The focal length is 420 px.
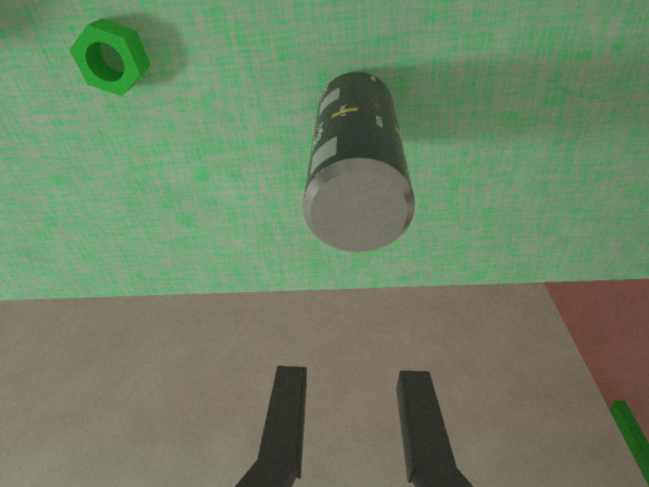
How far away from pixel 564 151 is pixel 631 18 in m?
0.09

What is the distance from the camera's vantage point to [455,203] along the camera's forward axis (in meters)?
0.35

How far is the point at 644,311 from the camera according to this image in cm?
161.2

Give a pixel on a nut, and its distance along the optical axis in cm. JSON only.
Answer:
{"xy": [96, 62], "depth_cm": 28.1}

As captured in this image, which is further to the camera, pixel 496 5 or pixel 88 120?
pixel 88 120

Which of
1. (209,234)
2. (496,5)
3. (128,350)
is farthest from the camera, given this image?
(128,350)

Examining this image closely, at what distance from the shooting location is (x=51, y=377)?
0.65 meters

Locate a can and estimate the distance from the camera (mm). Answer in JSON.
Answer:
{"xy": [357, 167], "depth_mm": 184}

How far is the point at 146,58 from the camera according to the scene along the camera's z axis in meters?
0.28

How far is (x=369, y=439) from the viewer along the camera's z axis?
1.735ft

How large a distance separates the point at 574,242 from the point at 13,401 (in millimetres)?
762

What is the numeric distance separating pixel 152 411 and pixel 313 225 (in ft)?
1.68

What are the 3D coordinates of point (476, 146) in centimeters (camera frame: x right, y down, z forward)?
(11.4, -7.2, 31.7)

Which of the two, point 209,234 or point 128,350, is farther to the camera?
point 128,350

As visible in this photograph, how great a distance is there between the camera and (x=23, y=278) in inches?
16.84

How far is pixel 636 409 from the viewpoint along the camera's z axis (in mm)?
2017

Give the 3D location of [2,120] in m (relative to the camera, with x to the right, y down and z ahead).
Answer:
(-0.246, -0.094, 0.321)

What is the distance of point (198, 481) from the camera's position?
0.51 metres

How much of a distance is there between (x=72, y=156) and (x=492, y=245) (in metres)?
0.36
